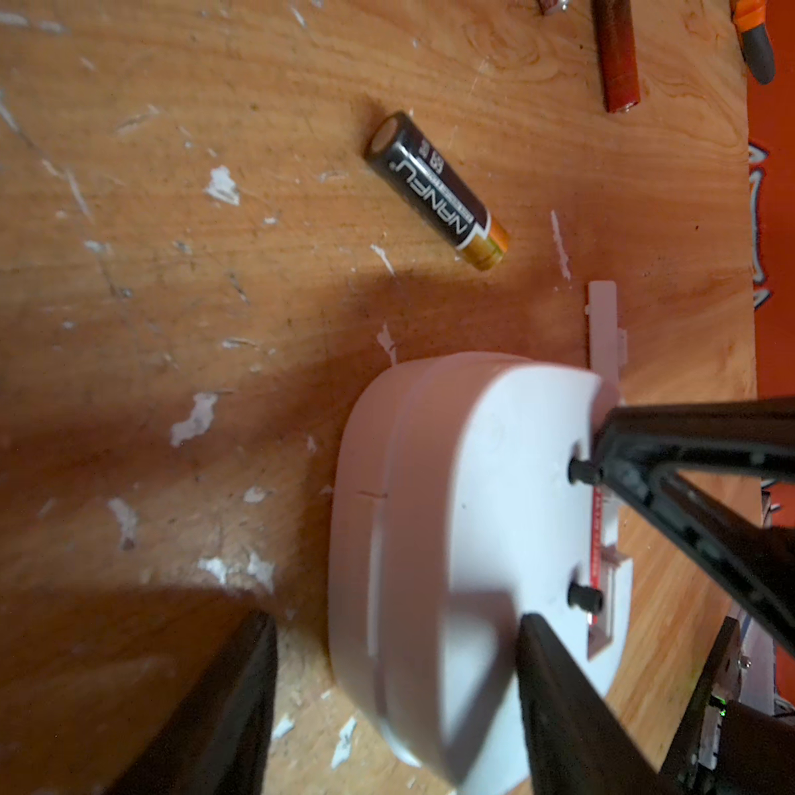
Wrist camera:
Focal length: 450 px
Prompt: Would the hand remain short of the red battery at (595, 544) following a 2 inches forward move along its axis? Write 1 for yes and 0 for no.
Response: 0

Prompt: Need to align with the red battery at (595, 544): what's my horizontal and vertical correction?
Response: It needs 2.0 inches to the right and 0.0 inches up.

